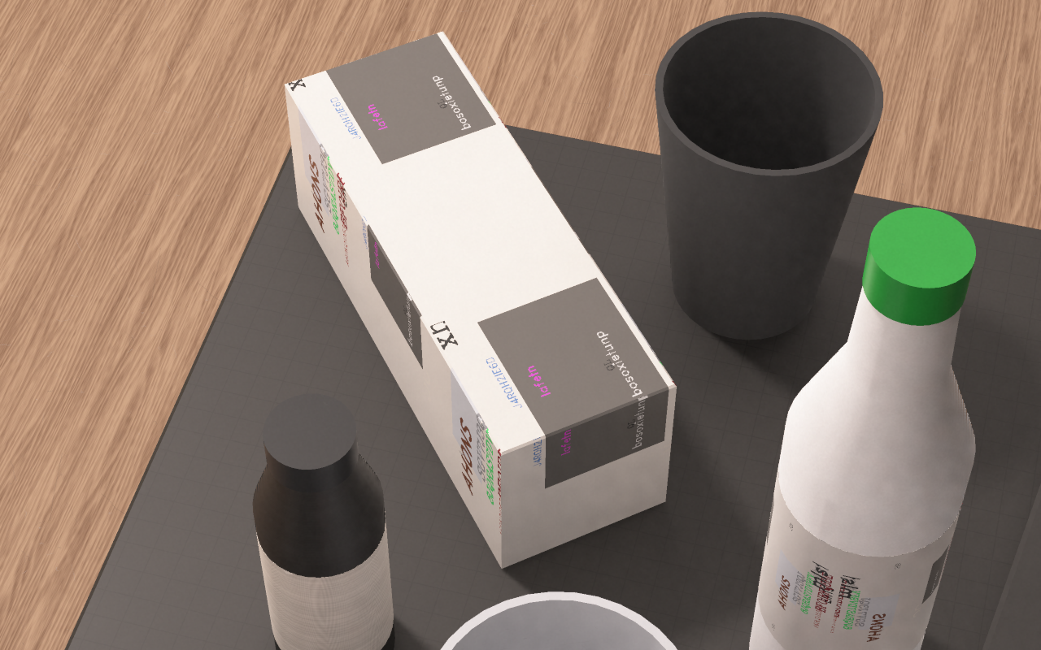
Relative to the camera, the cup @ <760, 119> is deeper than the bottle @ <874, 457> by 22 centimeters.
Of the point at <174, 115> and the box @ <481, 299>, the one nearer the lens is the box @ <481, 299>.
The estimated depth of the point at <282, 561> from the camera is 74 centimeters.
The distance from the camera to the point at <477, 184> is 85 centimeters.
